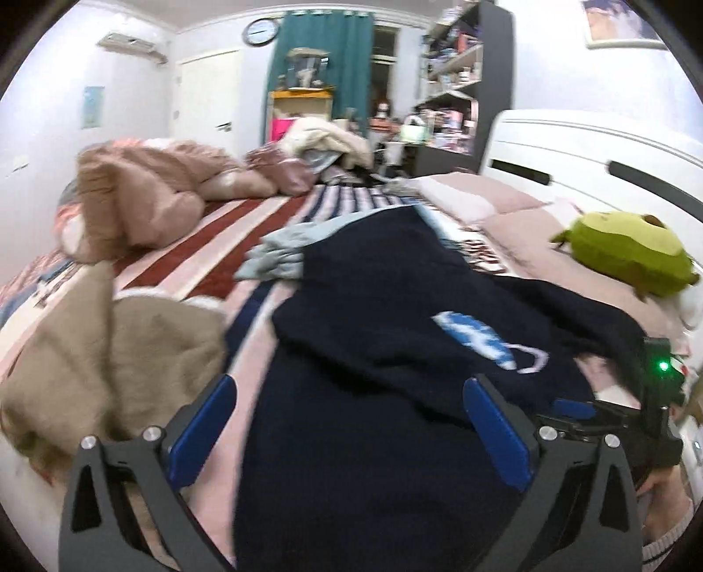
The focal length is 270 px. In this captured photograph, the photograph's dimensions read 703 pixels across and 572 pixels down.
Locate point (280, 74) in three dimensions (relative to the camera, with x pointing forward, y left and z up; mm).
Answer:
(2053, 741, 2354)

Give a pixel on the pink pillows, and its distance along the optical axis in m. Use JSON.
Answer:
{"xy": [505, 198], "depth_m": 0.892}

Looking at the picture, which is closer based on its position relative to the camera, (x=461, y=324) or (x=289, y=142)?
(x=461, y=324)

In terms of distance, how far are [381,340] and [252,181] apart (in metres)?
0.893

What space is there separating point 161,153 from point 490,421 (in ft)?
2.694

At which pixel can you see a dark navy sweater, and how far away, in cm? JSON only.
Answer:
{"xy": [374, 352], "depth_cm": 28.1}

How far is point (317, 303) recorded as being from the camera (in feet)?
1.115

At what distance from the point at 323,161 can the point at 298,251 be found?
59.57 inches

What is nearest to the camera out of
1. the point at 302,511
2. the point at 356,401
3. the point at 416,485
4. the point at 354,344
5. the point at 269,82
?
the point at 302,511

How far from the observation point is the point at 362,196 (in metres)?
1.145

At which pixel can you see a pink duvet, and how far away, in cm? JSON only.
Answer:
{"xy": [145, 194], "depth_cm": 43.0}

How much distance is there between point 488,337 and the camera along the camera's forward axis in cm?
34.3

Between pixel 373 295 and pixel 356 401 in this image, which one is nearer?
pixel 356 401

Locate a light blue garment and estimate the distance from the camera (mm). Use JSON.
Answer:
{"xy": [281, 251], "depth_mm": 448}

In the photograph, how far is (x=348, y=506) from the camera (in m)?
0.162

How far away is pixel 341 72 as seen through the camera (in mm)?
2104

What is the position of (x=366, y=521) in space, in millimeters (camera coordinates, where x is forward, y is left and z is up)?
(153, -12, -170)

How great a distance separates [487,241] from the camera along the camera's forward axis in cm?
75.2

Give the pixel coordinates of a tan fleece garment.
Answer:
(110, 352)

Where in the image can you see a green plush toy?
[624, 251]

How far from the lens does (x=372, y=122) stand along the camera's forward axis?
2530 millimetres

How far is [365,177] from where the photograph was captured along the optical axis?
1.891 metres

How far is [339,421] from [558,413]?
0.822 ft
